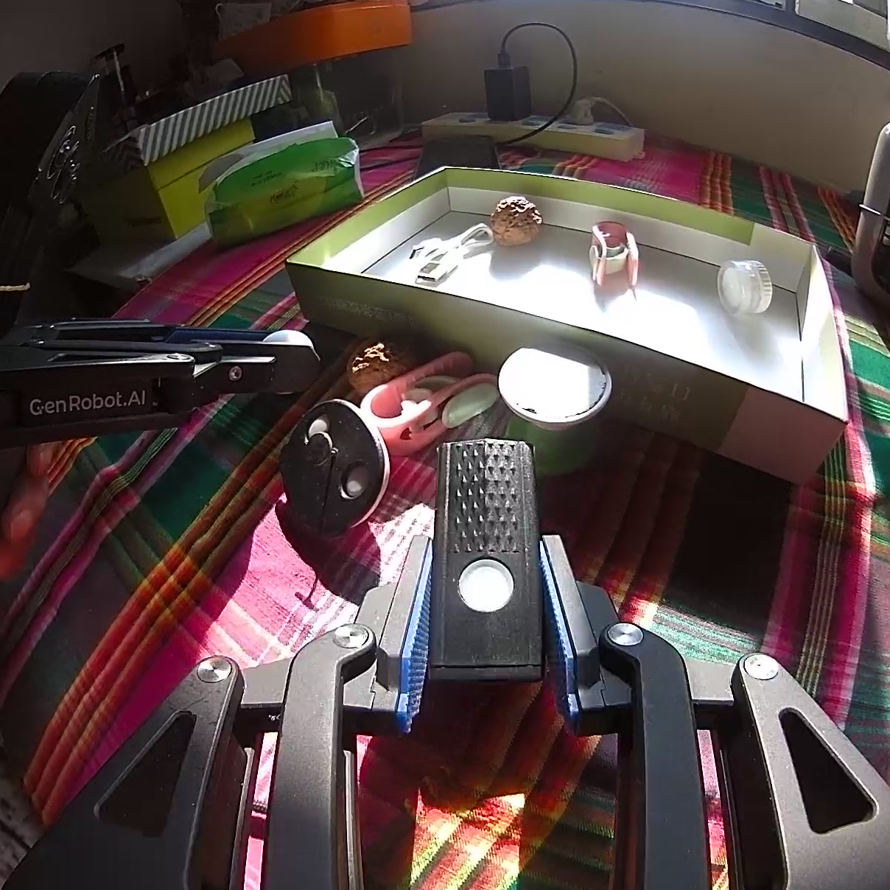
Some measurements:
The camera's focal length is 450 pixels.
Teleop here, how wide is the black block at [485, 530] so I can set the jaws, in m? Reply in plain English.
Side to side, the width of the black block at [485, 530] is about 0.027 m.
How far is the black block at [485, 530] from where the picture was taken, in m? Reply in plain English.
In camera coordinates, the black block at [485, 530] has a depth of 0.112 m.
